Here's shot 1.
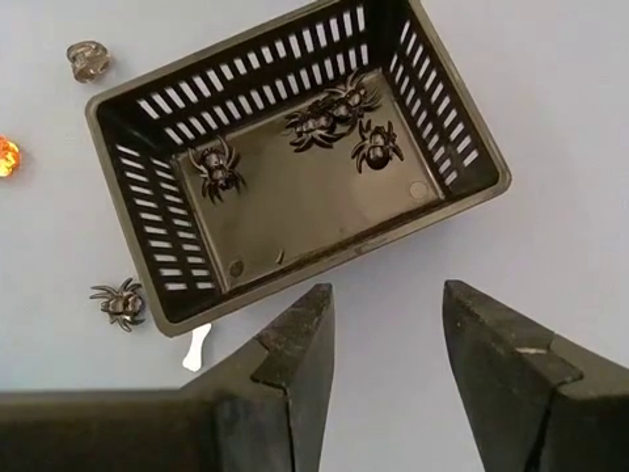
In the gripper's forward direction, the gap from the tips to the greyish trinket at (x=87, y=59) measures 165 mm.
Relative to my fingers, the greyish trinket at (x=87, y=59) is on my left.
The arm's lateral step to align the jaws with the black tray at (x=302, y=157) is 34 mm left.
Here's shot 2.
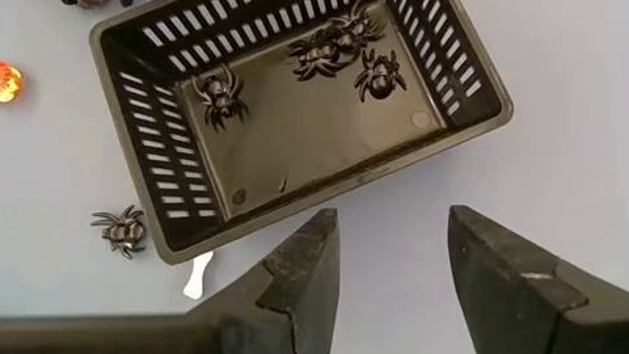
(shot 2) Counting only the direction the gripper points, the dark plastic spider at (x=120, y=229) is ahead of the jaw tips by 102 mm.
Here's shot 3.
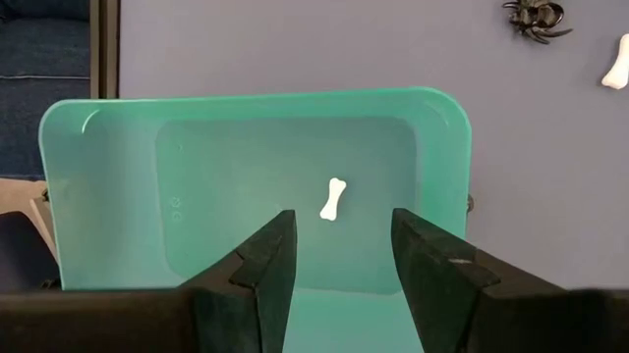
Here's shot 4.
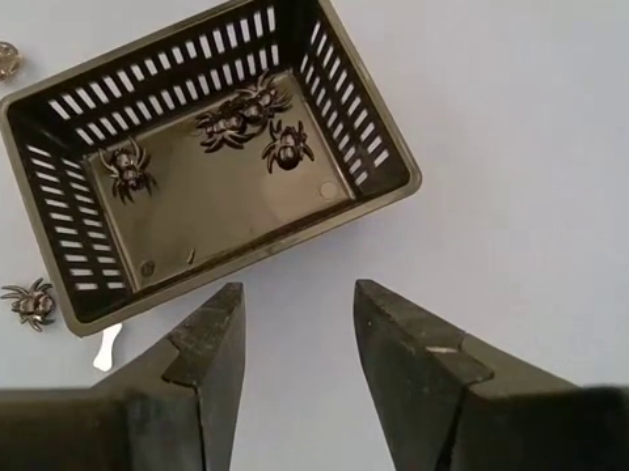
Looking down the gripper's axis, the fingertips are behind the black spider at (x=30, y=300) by 103 mm.
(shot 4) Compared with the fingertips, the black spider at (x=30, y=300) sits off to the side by 130 mm left.
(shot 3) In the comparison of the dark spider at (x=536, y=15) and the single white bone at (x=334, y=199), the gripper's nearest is the single white bone.
